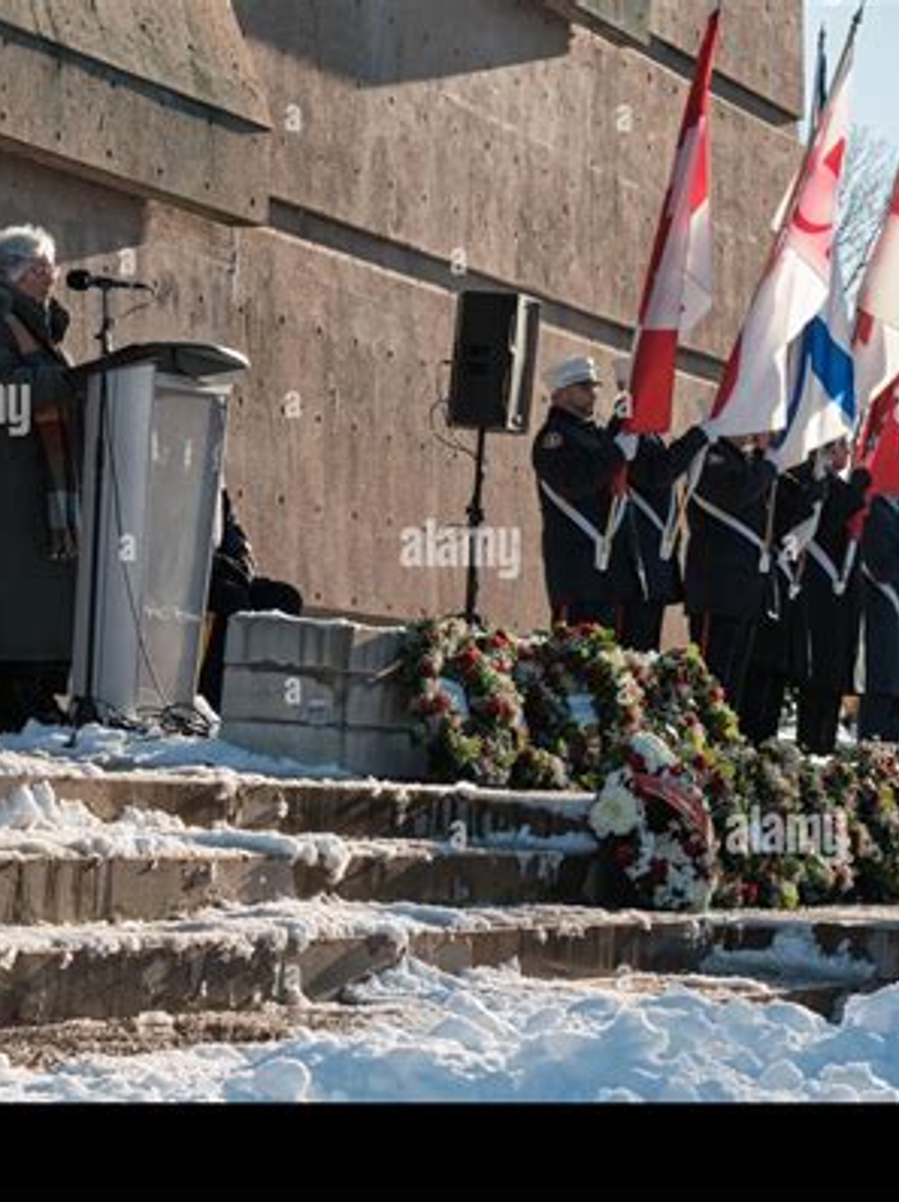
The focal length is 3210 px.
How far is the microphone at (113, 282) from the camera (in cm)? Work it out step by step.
Edges: (65, 284), (149, 284)
Physical size parallel to the image plane: about 31.1 cm
Apparent size = 149 - 65 = 84 px
Depth = focal length * physical size / apparent size = 3210 * 31.1 / 84 = 1188.5 cm
